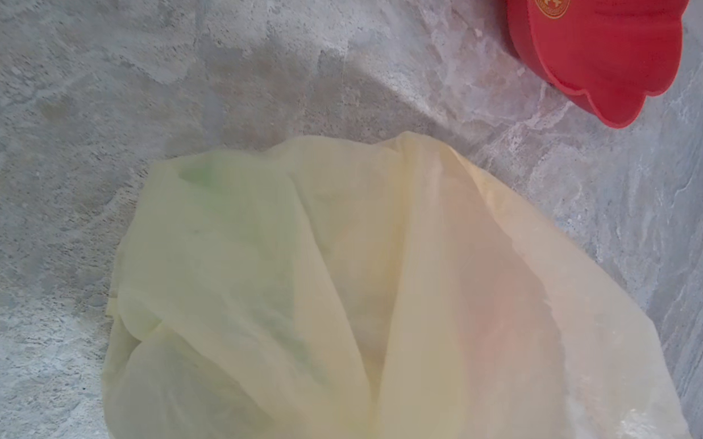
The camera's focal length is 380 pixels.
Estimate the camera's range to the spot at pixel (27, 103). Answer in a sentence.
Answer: The camera sees the spot at pixel (27, 103) at a depth of 167 mm.
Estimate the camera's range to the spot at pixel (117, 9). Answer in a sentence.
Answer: The camera sees the spot at pixel (117, 9) at a depth of 187 mm.
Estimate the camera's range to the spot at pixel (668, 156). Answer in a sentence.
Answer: The camera sees the spot at pixel (668, 156) at a depth of 465 mm.
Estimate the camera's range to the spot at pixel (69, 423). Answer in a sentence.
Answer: The camera sees the spot at pixel (69, 423) at a depth of 166 mm.
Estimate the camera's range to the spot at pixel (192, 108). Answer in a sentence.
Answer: The camera sees the spot at pixel (192, 108) at a depth of 202 mm.
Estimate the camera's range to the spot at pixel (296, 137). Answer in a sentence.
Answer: The camera sees the spot at pixel (296, 137) at a depth of 229 mm.
